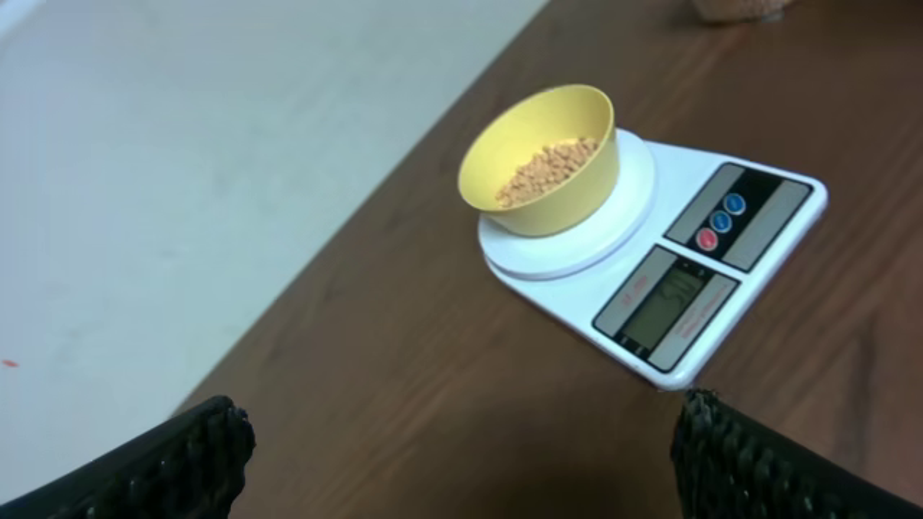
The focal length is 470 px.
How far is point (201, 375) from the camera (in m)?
0.57
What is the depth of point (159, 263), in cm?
51.2
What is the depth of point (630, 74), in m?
0.46
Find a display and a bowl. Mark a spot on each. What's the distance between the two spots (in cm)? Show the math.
Display: at (645, 329), depth ≈ 26.6 cm
Bowl: at (568, 113), depth ≈ 35.3 cm
Difference in the image plane ≈ 15.2 cm
Depth difference = 35.3 - 26.6 = 8.7 cm
Straight-line distance = sqrt(difference in the image plane^2 + depth difference^2) = sqrt(15.2^2 + 8.7^2) = 17.5 cm
